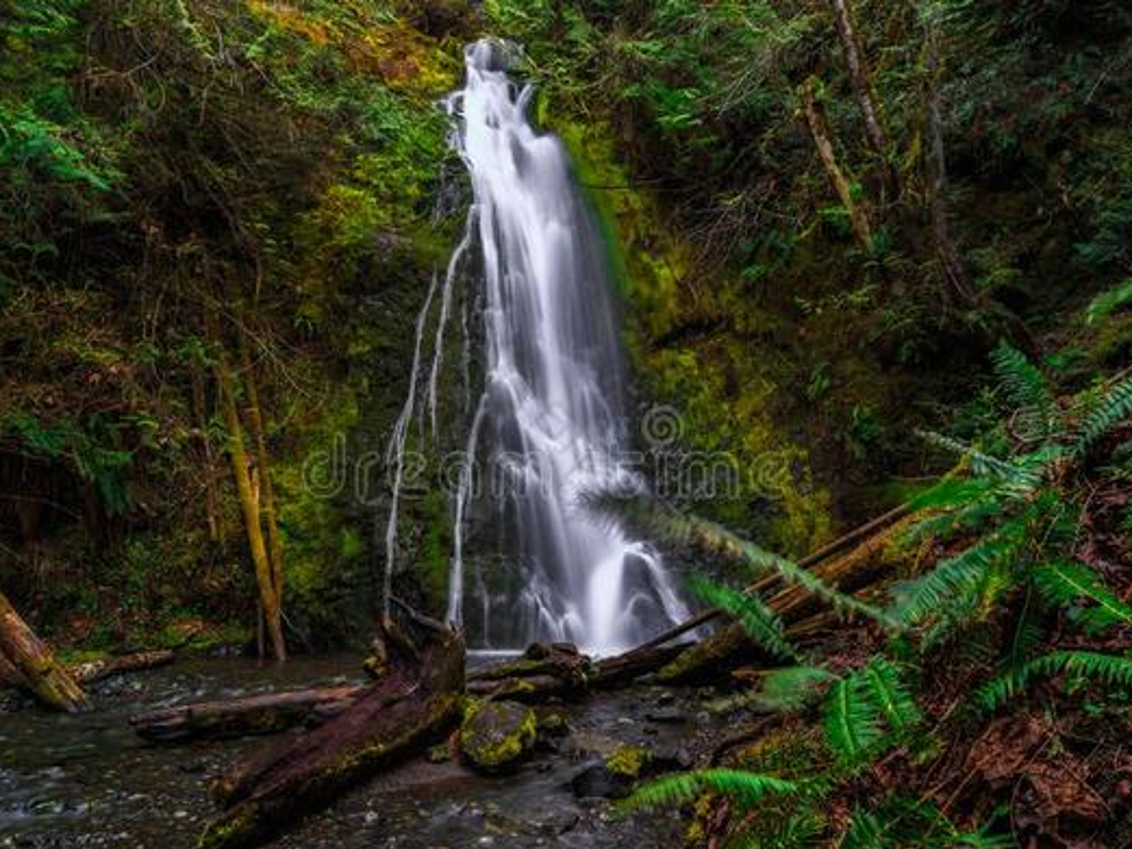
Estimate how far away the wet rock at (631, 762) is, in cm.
365.2
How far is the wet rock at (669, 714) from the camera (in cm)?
440.0
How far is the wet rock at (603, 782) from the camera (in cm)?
351.0
